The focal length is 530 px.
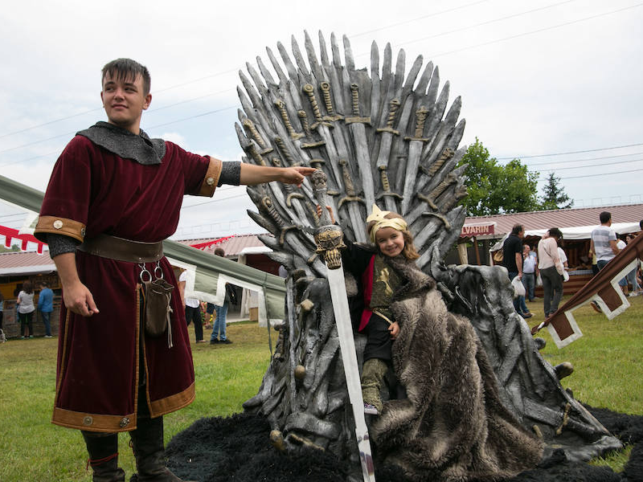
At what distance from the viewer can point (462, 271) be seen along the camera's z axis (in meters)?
2.86

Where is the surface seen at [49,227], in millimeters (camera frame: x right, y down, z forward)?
(-917, -45, 1781)

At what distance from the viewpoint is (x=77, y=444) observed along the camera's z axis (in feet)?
10.8

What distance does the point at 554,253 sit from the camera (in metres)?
7.41

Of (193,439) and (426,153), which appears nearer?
(193,439)

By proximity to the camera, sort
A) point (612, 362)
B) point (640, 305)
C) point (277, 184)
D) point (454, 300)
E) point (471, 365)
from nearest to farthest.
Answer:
point (471, 365)
point (454, 300)
point (277, 184)
point (612, 362)
point (640, 305)

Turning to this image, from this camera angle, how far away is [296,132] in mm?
3646

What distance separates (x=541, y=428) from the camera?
2.53m

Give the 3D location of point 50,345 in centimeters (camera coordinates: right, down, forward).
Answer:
(-522, 200, 1016)

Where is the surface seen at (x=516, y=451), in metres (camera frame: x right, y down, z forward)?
(0.86, 0.93, 2.33)

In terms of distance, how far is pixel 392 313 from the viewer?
2.63 m

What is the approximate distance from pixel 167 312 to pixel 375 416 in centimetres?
100

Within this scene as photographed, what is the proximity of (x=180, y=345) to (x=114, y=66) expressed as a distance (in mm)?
1102

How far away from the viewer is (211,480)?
2.31m

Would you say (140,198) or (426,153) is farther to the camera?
(426,153)

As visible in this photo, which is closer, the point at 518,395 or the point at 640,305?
the point at 518,395

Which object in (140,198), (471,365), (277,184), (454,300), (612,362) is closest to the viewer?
(140,198)

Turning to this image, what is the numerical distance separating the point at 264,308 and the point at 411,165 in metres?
2.30

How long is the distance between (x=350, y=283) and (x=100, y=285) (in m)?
1.29

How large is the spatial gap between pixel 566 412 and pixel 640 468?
15.2 inches

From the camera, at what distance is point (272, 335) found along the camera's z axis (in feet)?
28.3

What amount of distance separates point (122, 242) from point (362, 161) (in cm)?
196

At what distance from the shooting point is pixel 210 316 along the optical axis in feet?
39.9
